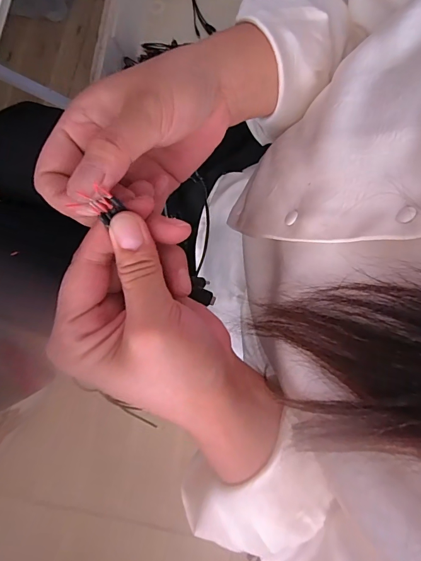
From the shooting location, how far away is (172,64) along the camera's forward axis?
0.193m

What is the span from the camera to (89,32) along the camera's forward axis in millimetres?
926

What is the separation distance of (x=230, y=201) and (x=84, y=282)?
0.212m

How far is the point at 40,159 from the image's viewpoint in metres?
0.199

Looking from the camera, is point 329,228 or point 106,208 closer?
point 106,208

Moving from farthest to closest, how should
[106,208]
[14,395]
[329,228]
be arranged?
[14,395], [329,228], [106,208]

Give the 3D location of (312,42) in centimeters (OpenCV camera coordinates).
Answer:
(7.5, -17.7, 24.0)

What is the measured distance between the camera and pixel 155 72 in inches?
7.52

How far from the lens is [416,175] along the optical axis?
18.7 centimetres

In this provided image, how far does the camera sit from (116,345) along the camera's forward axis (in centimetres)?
18.9

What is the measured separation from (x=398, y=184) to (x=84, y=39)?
1.051m

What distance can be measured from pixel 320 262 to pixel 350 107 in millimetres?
101

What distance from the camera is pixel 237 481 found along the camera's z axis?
0.774 ft

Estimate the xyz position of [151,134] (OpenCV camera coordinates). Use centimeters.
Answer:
(-2.9, -7.6, 18.2)

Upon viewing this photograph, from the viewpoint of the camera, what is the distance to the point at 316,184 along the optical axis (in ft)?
0.735

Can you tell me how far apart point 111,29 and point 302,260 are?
773mm

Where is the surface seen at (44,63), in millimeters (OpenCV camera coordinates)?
(-437, -587, 943)

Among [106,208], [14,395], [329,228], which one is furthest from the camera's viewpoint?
[14,395]

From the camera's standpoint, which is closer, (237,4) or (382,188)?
(382,188)

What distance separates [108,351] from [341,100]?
0.199 m

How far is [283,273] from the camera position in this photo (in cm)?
23.5

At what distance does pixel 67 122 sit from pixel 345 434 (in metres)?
0.213
